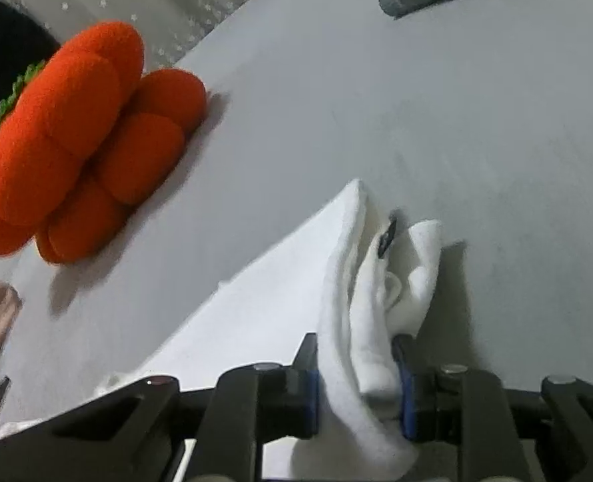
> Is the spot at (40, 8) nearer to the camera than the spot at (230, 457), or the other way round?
the spot at (230, 457)
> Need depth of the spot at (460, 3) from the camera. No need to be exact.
365 mm
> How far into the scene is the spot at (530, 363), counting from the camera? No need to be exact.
150 mm
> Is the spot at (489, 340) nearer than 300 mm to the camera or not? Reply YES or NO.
YES
